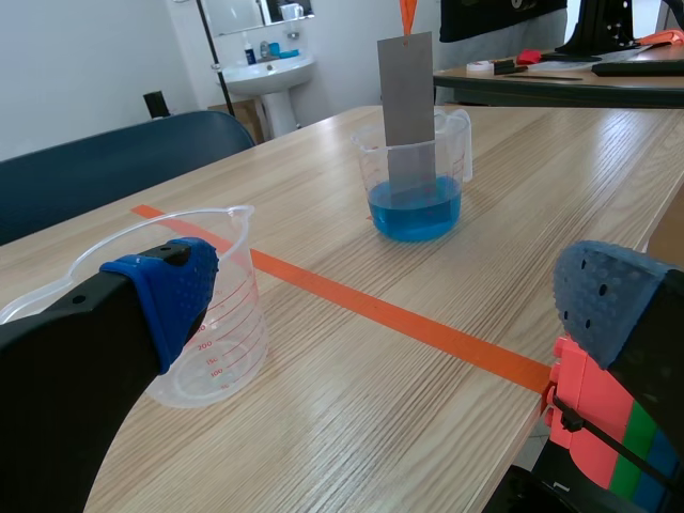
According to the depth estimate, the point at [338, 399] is 8.7 inches from the camera.
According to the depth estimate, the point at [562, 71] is 32.2 inches from the camera.
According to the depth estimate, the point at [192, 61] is 96.3 inches from the camera.
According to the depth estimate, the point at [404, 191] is 12.8 inches from the camera.
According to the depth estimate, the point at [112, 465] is 8.2 inches from the camera.
